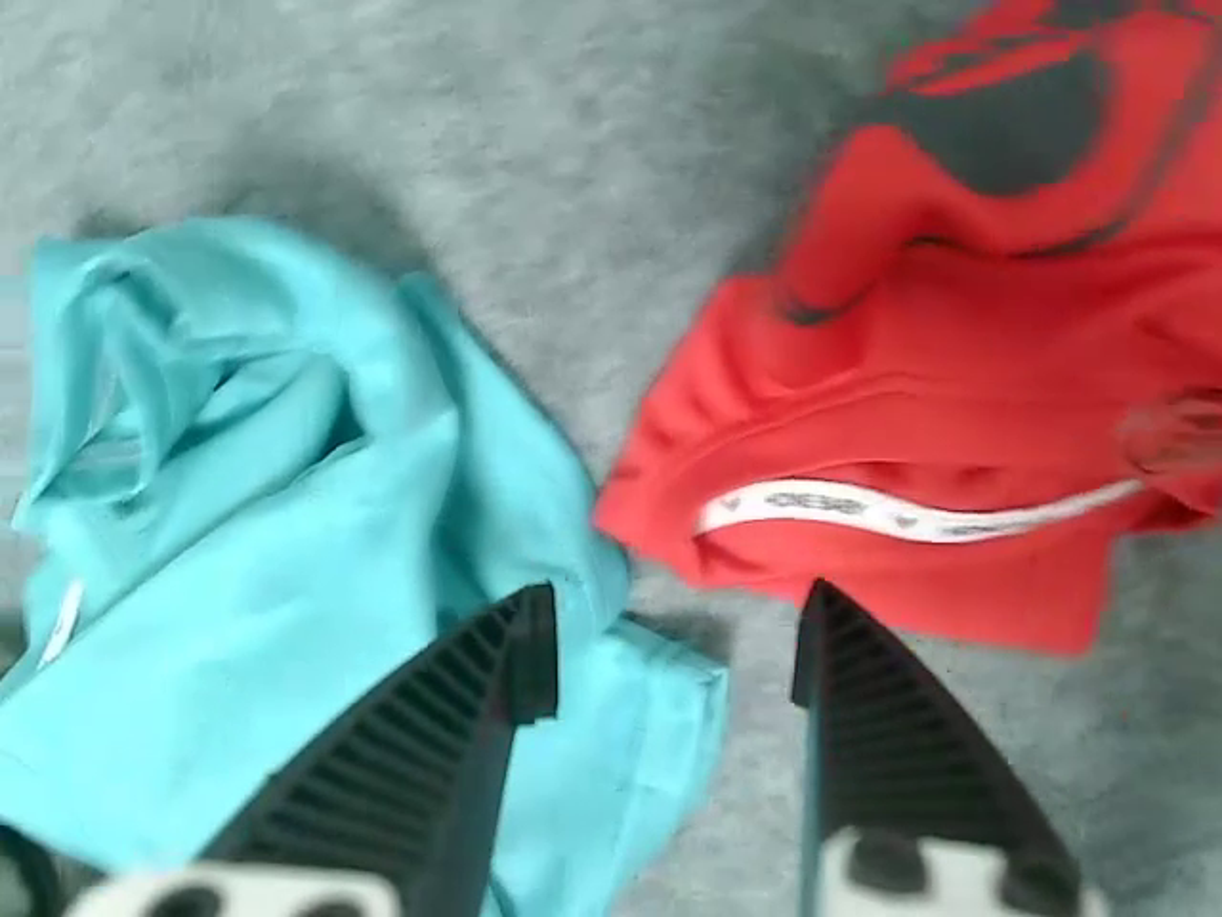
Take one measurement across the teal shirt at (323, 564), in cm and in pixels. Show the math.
Real span ≈ 16.2 cm
Endpoints: (43, 543), (628, 587)
Span in the image = sqrt((628 - 43)^2 + (587 - 543)^2) = 587 px
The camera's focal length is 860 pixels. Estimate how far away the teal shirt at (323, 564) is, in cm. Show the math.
Distance from the camera = focal length * real span / span in the image = 860 * 16.2 / 587 = 23.7 cm
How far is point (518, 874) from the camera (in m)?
0.253
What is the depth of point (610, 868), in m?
0.245
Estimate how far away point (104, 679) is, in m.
0.219
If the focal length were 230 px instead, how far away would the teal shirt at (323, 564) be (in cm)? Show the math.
Distance from the camera = focal length * real span / span in the image = 230 * 16.2 / 587 = 6.3 cm
